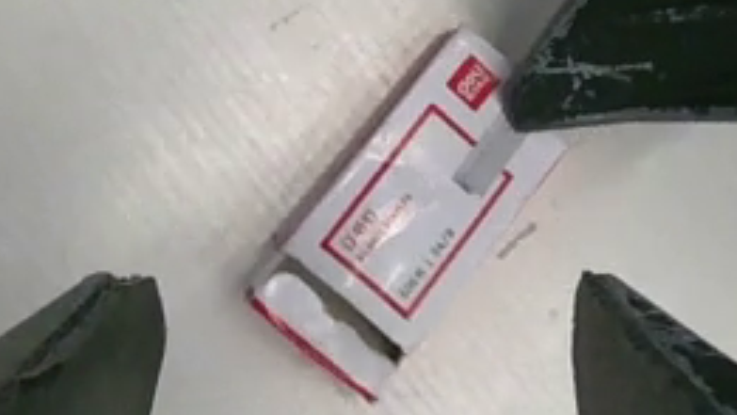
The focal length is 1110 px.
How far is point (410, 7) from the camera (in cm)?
26.4
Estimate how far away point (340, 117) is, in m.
0.259
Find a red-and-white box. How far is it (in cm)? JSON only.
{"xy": [365, 269], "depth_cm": 25.2}
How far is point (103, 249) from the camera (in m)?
0.244
